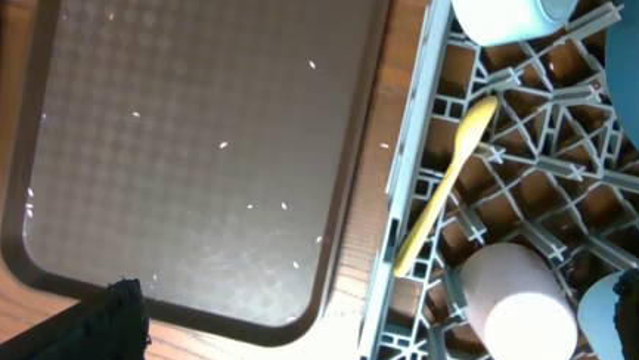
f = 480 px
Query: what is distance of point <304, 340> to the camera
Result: 0.43 m.
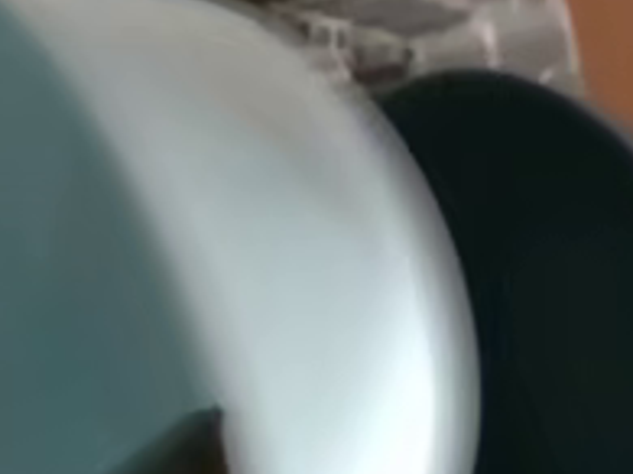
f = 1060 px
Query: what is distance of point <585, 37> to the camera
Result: 0.66 m.
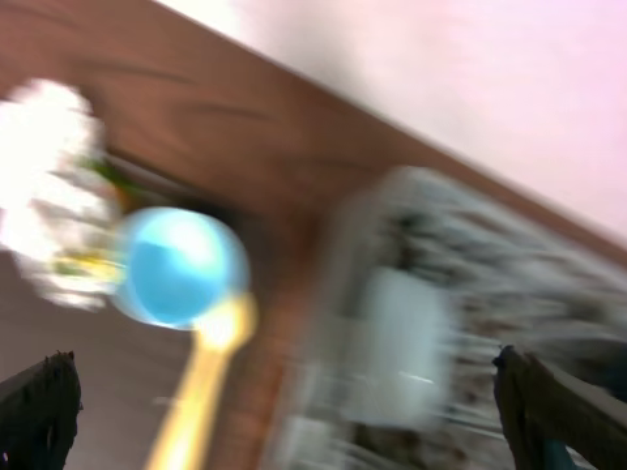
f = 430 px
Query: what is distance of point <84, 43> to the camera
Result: 0.36 m.
